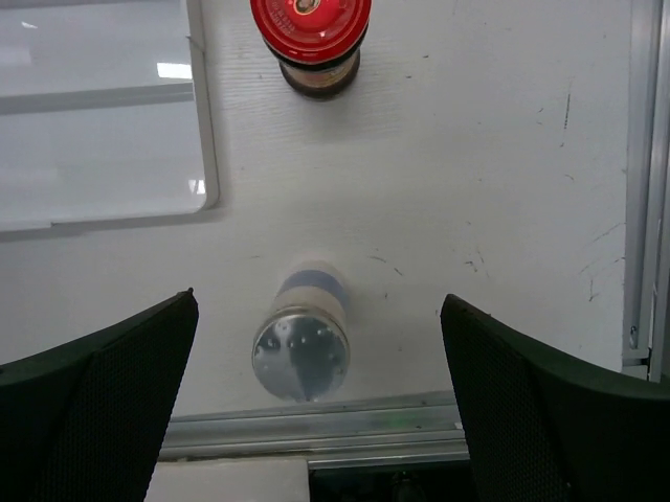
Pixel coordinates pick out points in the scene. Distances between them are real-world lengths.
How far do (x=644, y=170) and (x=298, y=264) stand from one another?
329 millimetres

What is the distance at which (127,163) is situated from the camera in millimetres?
362

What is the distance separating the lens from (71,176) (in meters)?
0.36

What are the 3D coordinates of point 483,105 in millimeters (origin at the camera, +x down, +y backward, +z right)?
(-133, -356, 129)

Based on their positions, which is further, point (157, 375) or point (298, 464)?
point (298, 464)

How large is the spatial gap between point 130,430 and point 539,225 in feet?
1.22

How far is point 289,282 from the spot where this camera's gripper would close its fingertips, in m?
0.18

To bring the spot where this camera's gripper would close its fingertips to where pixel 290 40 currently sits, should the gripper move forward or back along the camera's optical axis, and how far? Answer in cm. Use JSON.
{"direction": "forward", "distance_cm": 7.3}

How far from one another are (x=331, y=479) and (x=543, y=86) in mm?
430

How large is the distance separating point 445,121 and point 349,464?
0.35 metres

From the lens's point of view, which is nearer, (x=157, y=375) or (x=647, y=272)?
(x=157, y=375)

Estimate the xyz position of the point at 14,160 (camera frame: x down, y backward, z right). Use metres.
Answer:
(-0.086, -0.360, -0.286)

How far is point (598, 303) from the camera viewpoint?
1.282 feet

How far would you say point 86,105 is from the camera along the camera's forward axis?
13.81 inches

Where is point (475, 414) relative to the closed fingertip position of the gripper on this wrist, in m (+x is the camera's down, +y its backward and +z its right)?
(0.027, 0.037, 0.045)

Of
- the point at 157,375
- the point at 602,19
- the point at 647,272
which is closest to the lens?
the point at 157,375

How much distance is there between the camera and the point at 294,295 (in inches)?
10.79

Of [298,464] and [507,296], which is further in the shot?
[298,464]

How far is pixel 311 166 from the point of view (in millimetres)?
367

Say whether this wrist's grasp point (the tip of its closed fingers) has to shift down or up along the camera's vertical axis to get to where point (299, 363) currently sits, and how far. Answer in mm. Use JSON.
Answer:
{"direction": "down", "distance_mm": 45}

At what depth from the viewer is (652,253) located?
1.269 feet

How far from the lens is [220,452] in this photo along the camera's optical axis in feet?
1.41

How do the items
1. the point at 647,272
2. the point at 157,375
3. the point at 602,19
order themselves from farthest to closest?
the point at 647,272 → the point at 602,19 → the point at 157,375

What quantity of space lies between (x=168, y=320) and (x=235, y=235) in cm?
26.0

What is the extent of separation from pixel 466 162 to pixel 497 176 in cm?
3.1

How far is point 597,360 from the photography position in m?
0.40

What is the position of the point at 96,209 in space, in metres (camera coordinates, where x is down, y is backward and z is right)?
(-0.043, -0.370, -0.217)
